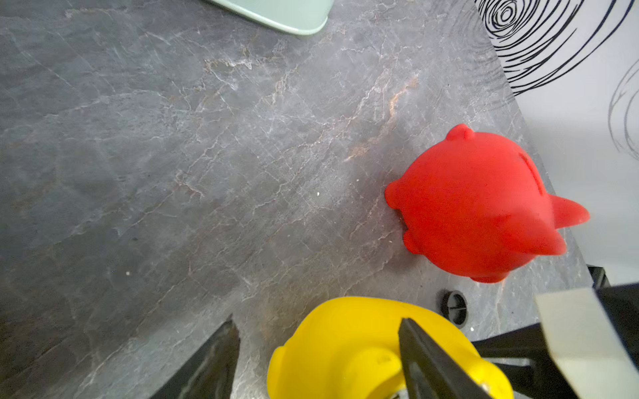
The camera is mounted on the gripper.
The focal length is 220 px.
How far does the hand have to reach forward to get level with the mint-green smooth-sided toaster at <298, 17> in cm? Answer: 16.7 centimetres.
how much the gripper must go left-right, up-down and front-back for touching the matte red piggy bank at <484, 218> in cm? Answer: Right: 11.6 centimetres, up: 0.9 centimetres, forward: 7.1 centimetres.
Is the target, the mint-green smooth-sided toaster at <298, 17>, left or right of where the fingers are? Answer: Left.
